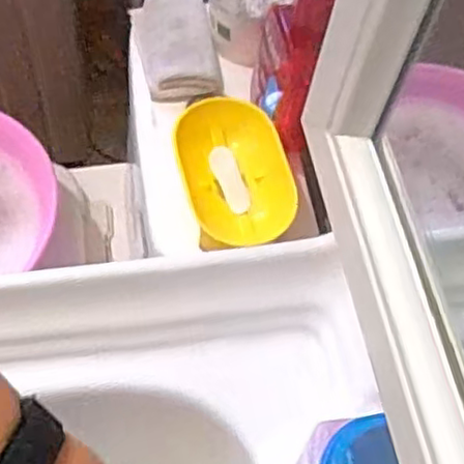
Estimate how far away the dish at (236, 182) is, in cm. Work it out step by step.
Opposite edges: (236, 98), (236, 248)
Actual size ≈ 13.3 cm
Size in pixels = 248 − 98 = 150 px
Focal length ≈ 710 px
Depth = focal length × actual size ÷ size in pixels = 710 × 13.3 ÷ 150 = 63.0 cm
